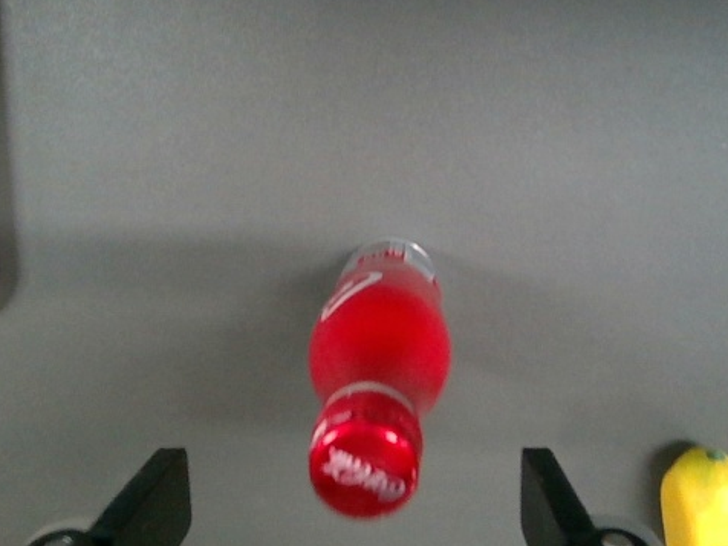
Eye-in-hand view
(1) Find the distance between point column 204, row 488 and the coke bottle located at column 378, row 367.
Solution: 22.4 cm.
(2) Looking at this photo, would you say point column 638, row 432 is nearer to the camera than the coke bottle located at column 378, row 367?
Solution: Nope.
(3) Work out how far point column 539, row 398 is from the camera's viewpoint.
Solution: 32.4 cm.
